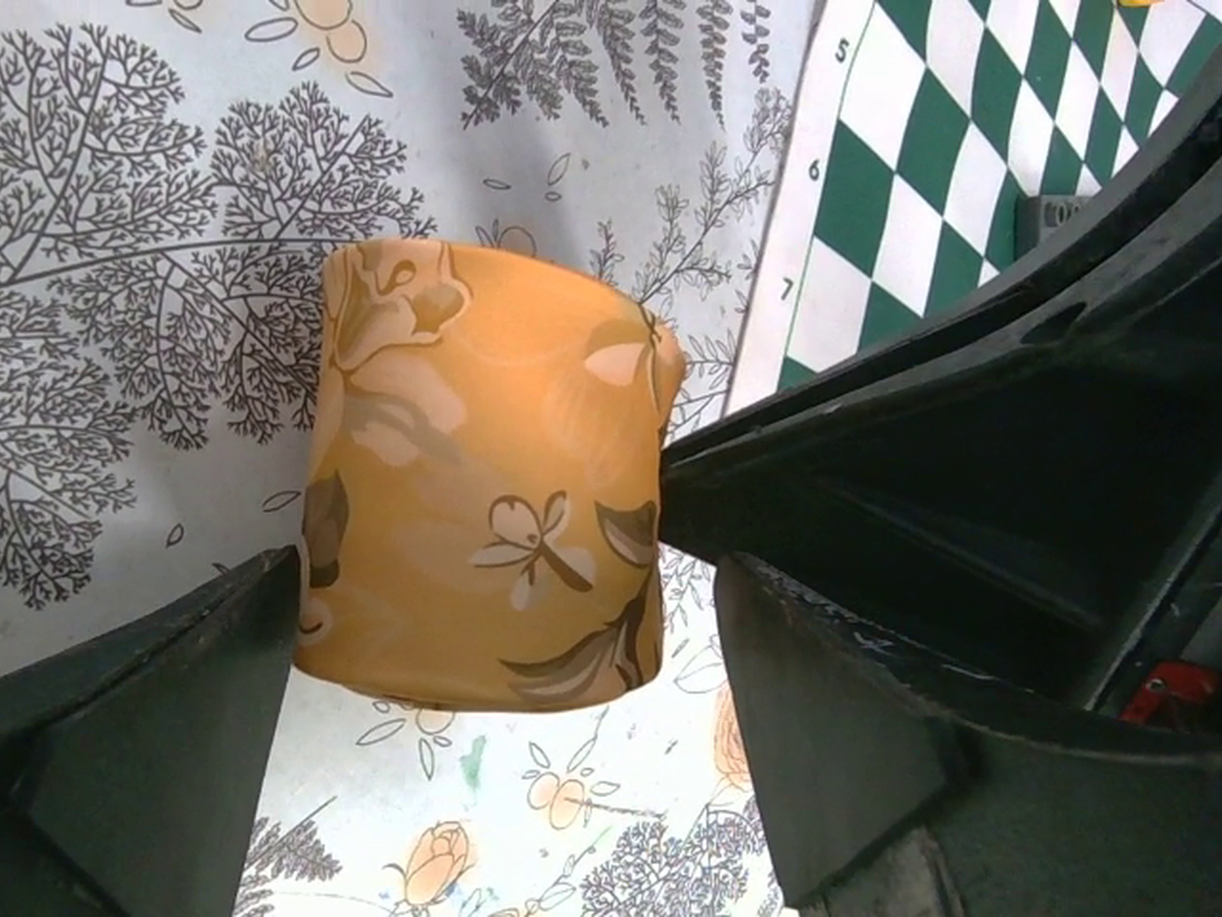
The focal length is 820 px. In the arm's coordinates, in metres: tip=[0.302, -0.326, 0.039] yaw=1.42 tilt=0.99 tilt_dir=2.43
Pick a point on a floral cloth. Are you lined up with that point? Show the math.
Floral cloth: pixel (39, 191)
Going straight down, the gripper lands at: (499, 570)
Error right in the picture ≈ -0.067 m
Error up in the picture ≈ 0.063 m
Picture right, in the arm's axes = (cos(yaw), sin(yaw)) = (cos(1.42), sin(1.42)) = (0.150, 0.989)
Picture up, in the arm's axes = (-sin(yaw), cos(yaw)) = (-0.989, 0.150)
Move = error right × picture right + error up × picture up = -0.067 × (0.150, 0.989) + 0.063 × (-0.989, 0.150) = (-0.072, -0.057) m
New position = tip + move = (0.302, -0.326) + (-0.072, -0.057) = (0.230, -0.383) m
Distance to move = √((-0.072)² + (-0.057)²) = 0.092 m
Lined up (within 0.02 m)? 0.092 ≥ 0.02, so no
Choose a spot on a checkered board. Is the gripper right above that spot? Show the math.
Checkered board: pixel (982, 104)
Going straight down, the gripper lands at: (499, 570)
Error right in the picture ≈ 0.240 m
Error up in the picture ≈ 0.141 m
Picture right, in the arm's axes = (cos(yaw), sin(yaw)) = (cos(1.42), sin(1.42)) = (0.150, 0.989)
Picture up, in the arm's axes = (-sin(yaw), cos(yaw)) = (-0.989, 0.150)
Move = error right × picture right + error up × picture up = 0.240 × (0.150, 0.989) + 0.141 × (-0.989, 0.150) = (-0.103, 0.259) m
New position = tip + move = (0.302, -0.326) + (-0.103, 0.259) = (0.199, -0.067) m
Distance to move = √((-0.103)² + 0.259²) = 0.279 m
Lined up (within 0.02 m)? 0.279 ≥ 0.02, so no
